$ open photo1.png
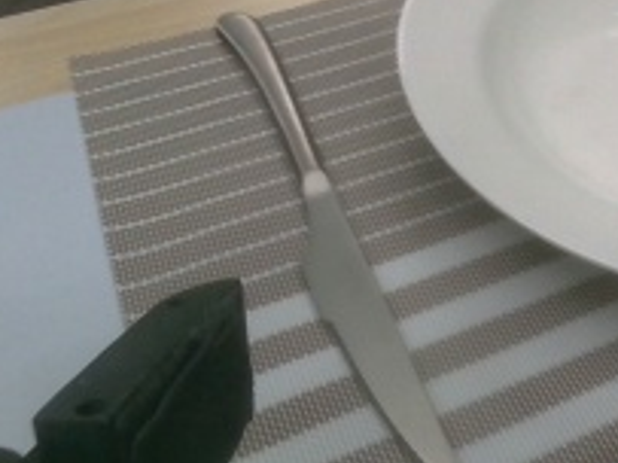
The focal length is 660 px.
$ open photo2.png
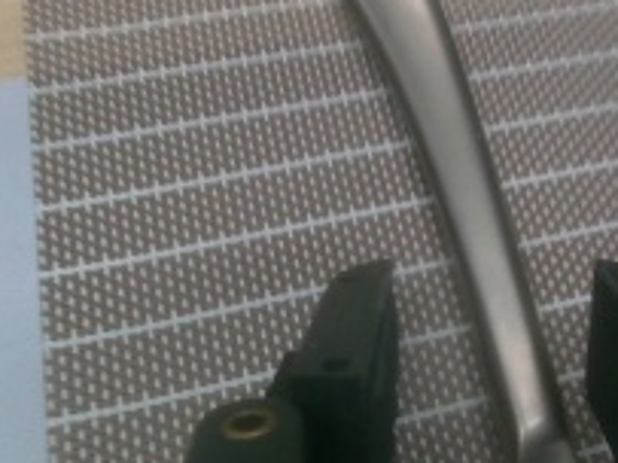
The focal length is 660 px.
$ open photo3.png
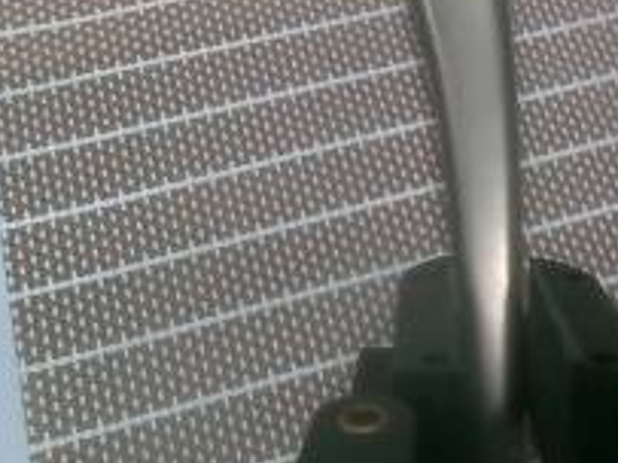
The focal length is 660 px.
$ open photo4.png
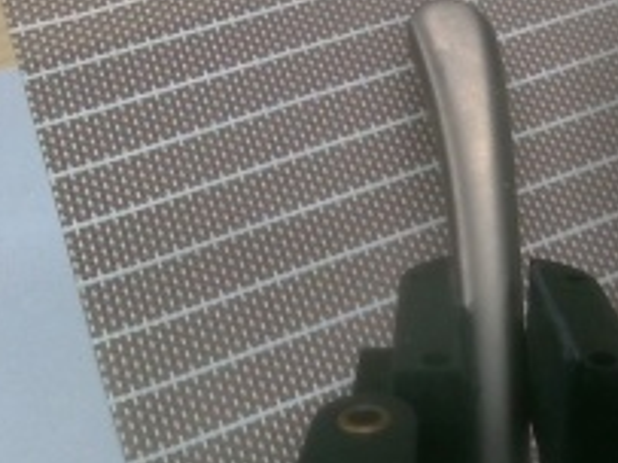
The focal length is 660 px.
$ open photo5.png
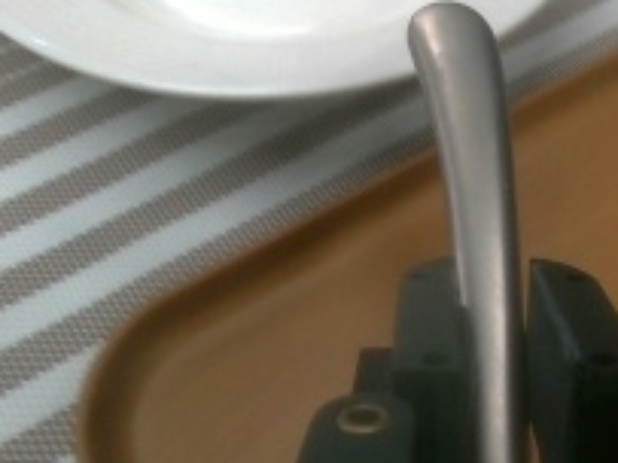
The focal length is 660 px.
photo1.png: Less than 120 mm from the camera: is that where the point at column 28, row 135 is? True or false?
false
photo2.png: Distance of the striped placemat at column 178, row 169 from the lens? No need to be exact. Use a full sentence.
Along the camera's viewing axis, the striped placemat at column 178, row 169 is 127 mm out.
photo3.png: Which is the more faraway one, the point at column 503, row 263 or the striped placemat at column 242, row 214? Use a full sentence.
In terms of distance to the camera, between the point at column 503, row 263 and the striped placemat at column 242, row 214 the larger belongs to the striped placemat at column 242, row 214.
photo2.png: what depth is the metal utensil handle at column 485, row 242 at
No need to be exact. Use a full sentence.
In camera coordinates, the metal utensil handle at column 485, row 242 has a depth of 113 mm.
